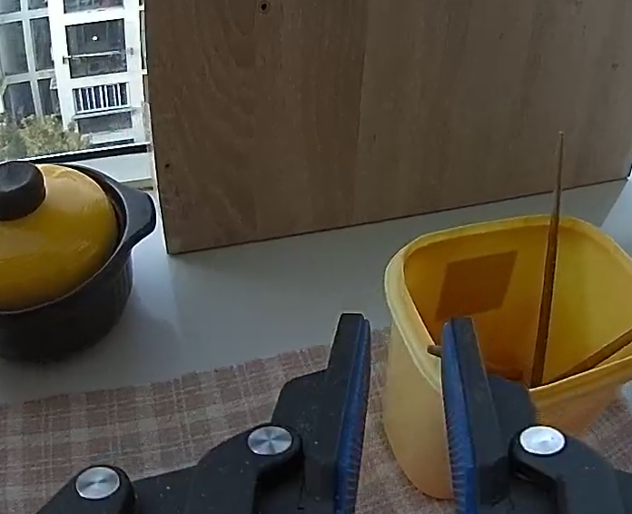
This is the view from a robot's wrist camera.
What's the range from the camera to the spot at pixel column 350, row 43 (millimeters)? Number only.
419
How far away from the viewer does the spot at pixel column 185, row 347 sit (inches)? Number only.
16.1
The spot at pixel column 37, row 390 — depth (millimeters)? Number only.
366
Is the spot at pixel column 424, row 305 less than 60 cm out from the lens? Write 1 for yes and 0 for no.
1
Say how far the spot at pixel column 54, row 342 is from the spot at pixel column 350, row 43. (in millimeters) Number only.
320
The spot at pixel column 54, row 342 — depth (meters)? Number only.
0.364
